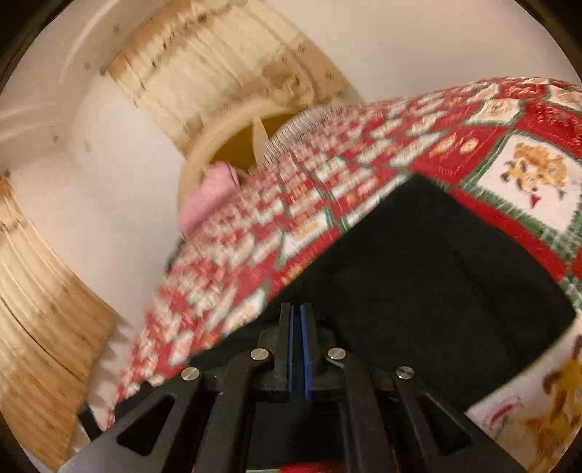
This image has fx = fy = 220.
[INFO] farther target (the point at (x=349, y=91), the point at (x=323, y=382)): the point at (x=349, y=91)
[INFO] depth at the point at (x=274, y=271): 28 cm
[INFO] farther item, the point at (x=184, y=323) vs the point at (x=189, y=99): the point at (x=189, y=99)
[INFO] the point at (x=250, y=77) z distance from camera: 140 cm
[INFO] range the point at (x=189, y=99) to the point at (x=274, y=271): 194 cm
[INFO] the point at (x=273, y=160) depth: 134 cm
